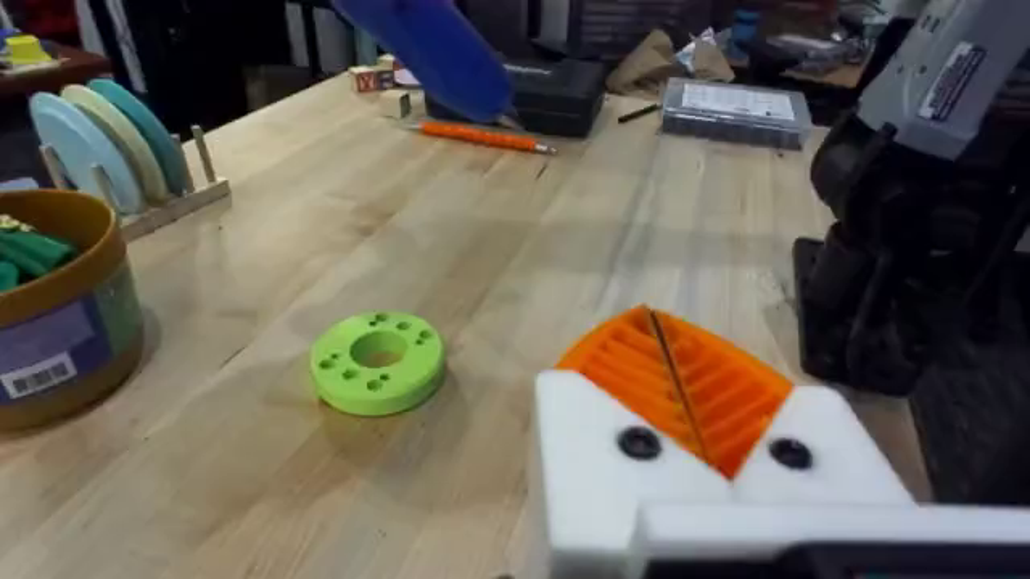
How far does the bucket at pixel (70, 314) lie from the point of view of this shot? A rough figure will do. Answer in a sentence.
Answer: The bucket at pixel (70, 314) sits 33cm from the camera.
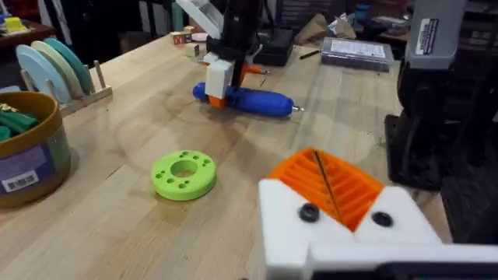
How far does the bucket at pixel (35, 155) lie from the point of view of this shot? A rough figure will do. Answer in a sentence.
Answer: The bucket at pixel (35, 155) sits 33cm from the camera.
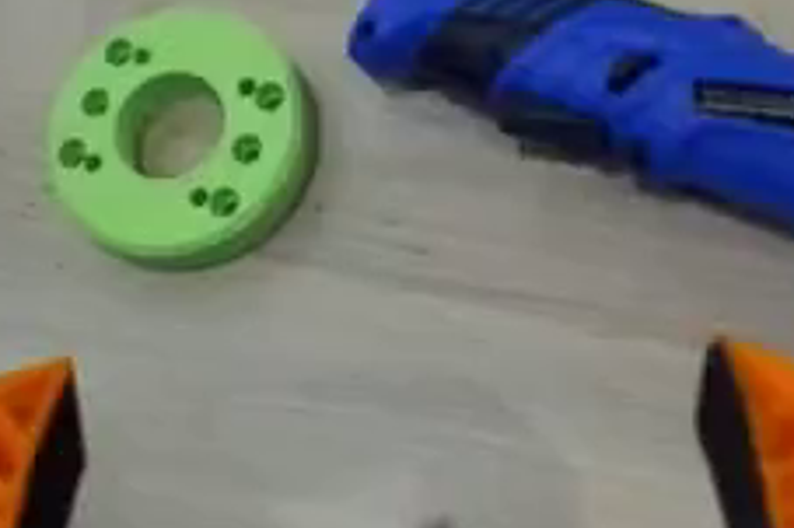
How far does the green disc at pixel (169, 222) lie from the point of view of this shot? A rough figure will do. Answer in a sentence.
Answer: The green disc at pixel (169, 222) sits 41cm from the camera.
